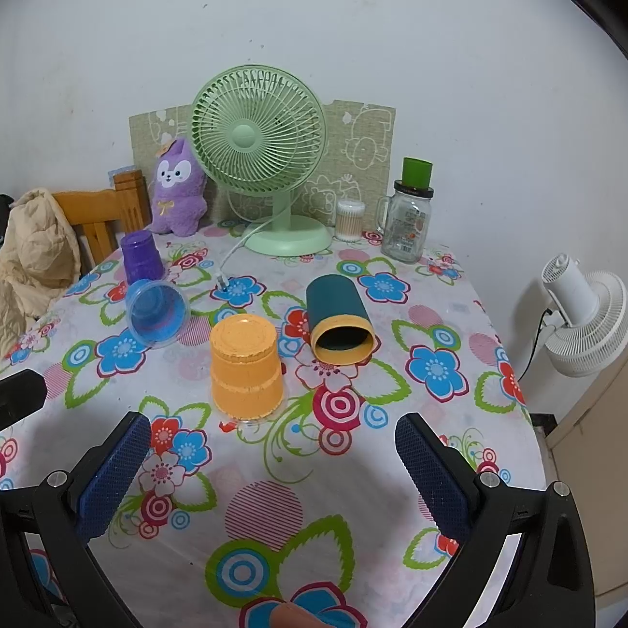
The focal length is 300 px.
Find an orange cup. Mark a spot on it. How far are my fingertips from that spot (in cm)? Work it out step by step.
Where the fingertips would meet: at (275, 412), depth ~ 12.9 cm
Orange cup: at (246, 372), depth ~ 22.7 cm
Ahead = object depth - fingertip depth = 22.7 - 12.9 = 9.8 cm
Right of the fingertips ~ -2.1 cm
Down from the fingertips ~ -0.4 cm
Straight-line distance = sqrt(ahead**2 + right**2 + down**2) = sqrt(9.8**2 + (-2.1)**2 + (-0.4)**2) = 10.0 cm
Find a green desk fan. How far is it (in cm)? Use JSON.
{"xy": [261, 159], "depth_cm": 37.3}
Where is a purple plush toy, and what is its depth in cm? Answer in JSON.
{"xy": [178, 188], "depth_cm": 53.7}
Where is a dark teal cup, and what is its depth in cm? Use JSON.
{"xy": [338, 316], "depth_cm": 28.6}
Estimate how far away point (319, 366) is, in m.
0.310
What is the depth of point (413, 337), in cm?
34.4
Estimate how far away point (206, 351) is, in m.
0.333
